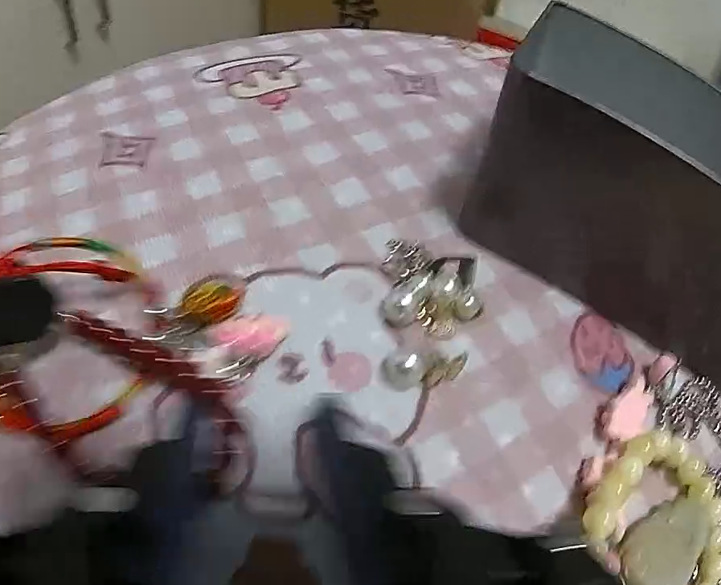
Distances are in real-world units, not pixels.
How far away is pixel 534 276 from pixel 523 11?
4.653 ft

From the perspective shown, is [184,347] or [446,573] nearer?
[446,573]

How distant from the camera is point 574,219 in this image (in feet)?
0.478

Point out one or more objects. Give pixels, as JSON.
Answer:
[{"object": "bracelet", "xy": [129, 357]}, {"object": "jade pendant", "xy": [660, 525]}, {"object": "silver chain", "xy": [717, 429]}]

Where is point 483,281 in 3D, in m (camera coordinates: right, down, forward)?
(0.042, -0.004, 0.165)

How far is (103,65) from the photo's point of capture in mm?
654

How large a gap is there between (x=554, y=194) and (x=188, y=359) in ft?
0.389

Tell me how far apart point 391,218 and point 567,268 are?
2.55 inches

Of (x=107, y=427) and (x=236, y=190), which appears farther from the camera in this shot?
(x=236, y=190)

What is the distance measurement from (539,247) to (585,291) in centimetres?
2.3

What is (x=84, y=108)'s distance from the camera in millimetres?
193

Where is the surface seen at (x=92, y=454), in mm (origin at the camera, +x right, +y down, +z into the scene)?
(-67, 42, 109)

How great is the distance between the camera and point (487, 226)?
16.7 centimetres

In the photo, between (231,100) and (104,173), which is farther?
(231,100)

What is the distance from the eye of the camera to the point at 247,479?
0.375 ft

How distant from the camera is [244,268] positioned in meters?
0.153

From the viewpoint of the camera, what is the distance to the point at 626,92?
0.134 metres

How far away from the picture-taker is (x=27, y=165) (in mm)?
167
